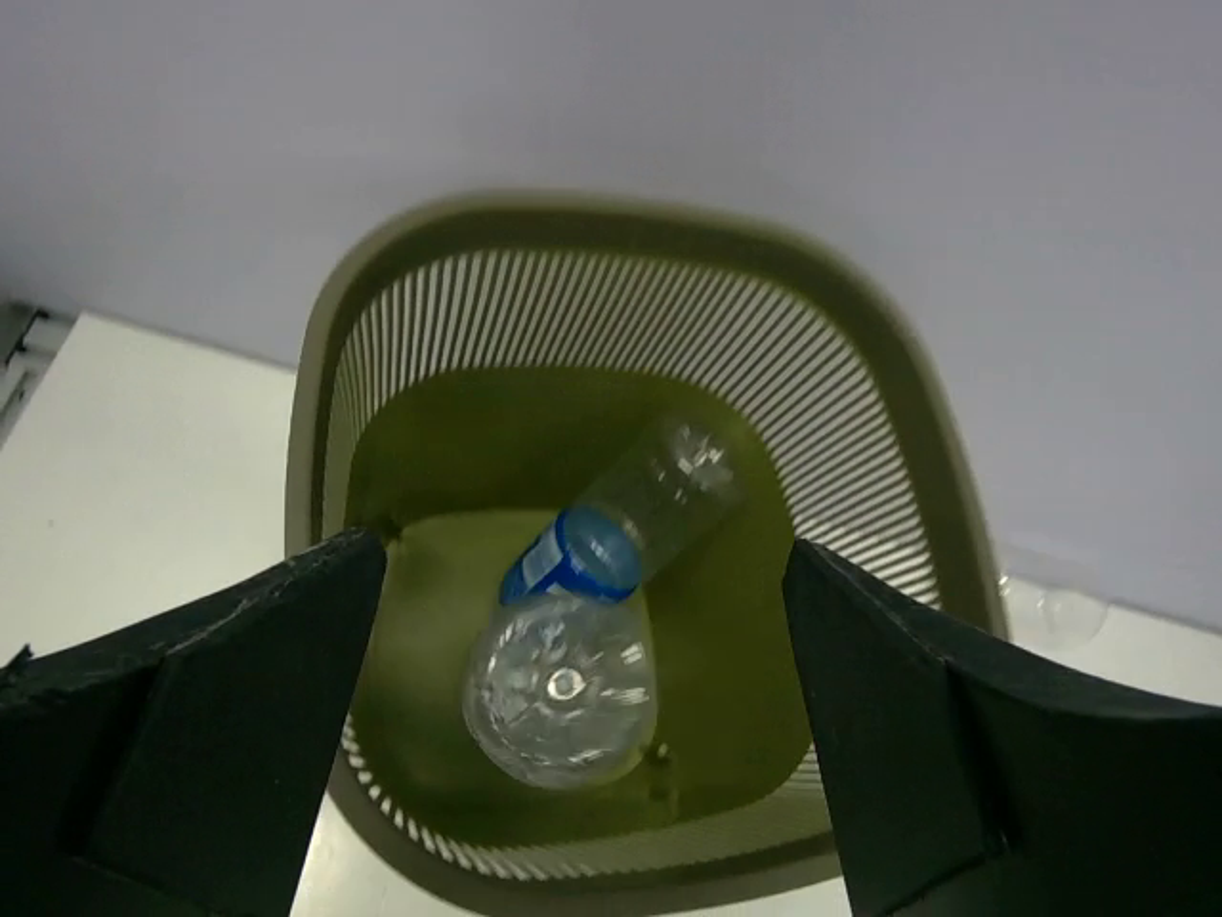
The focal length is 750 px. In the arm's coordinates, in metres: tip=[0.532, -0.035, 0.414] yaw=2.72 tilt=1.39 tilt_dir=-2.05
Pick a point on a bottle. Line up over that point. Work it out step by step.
Bottle: pixel (663, 495)
Where the gripper would land: (407, 763)
Gap right in the image: about 0.105 m
Gap up in the image: about 0.124 m
Image right, in the arm's axes = (cos(yaw), sin(yaw)) = (cos(2.72), sin(2.72)) = (-0.912, 0.409)
Image up, in the arm's axes = (-sin(yaw), cos(yaw)) = (-0.409, -0.912)
Move = gap right * image right + gap up * image up = 0.105 * (-0.912, 0.409) + 0.124 * (-0.409, -0.912) = (-0.146, -0.070) m
Goal = tip + move = (0.532, -0.035) + (-0.146, -0.070) = (0.386, -0.105) m
Distance to move = sqrt((-0.146)^2 + (-0.070)^2) = 0.162 m
Lined up before moving (within 0.02 m)? 0.162 >= 0.02, so no
